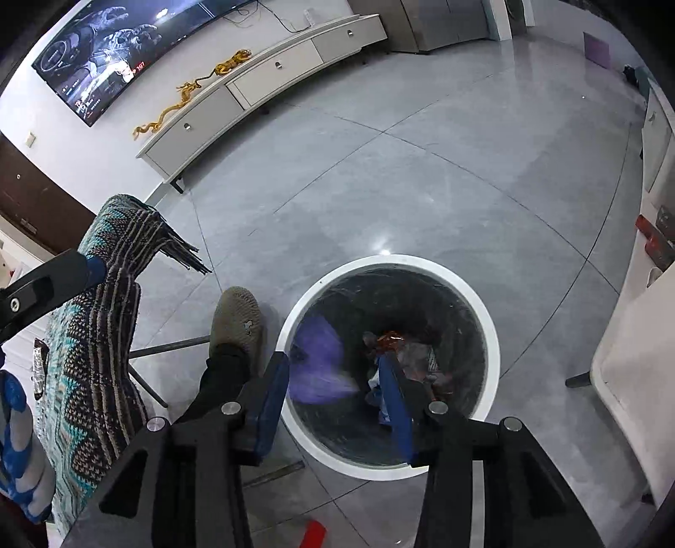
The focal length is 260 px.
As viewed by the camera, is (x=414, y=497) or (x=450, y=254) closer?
(x=414, y=497)

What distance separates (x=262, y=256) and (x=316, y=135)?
64.2 cm

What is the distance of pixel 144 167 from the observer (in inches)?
49.84

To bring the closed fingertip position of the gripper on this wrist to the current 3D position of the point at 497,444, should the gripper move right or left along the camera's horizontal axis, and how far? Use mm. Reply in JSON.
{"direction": "right", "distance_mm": 50}

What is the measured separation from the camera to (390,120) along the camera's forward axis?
0.88m

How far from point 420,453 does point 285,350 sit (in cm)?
27.1

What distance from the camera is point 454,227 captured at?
599mm

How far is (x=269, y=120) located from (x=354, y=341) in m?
1.48

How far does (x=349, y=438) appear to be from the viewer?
0.29 metres

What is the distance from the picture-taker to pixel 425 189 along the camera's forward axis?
26.81 inches

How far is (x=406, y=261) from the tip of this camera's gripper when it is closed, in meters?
0.21

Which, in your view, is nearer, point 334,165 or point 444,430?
point 444,430

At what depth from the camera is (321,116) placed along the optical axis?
1.08 meters

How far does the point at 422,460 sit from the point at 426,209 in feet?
2.27

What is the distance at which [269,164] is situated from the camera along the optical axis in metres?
1.05

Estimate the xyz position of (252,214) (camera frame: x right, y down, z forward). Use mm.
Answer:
(-308, -303, 929)

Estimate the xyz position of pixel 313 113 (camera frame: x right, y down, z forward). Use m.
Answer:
(-0.107, -0.951, 1.131)

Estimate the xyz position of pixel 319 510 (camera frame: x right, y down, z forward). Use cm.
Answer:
(-3.2, 49.4, 43.9)

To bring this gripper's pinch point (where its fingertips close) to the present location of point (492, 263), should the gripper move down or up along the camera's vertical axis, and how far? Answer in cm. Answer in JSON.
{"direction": "up", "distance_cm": 10.8}

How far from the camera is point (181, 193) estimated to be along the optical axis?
134.5 cm

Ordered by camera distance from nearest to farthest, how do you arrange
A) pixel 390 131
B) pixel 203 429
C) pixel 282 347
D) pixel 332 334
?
1. pixel 203 429
2. pixel 282 347
3. pixel 332 334
4. pixel 390 131

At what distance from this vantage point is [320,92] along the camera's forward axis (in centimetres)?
123.2

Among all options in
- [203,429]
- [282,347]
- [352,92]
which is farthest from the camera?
[352,92]

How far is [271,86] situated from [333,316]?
60.96 inches

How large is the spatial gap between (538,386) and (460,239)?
1.298ft

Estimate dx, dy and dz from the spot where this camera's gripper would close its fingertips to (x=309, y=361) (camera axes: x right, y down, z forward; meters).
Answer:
(-0.034, 0.055, 0.215)

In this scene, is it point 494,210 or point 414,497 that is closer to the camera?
point 414,497
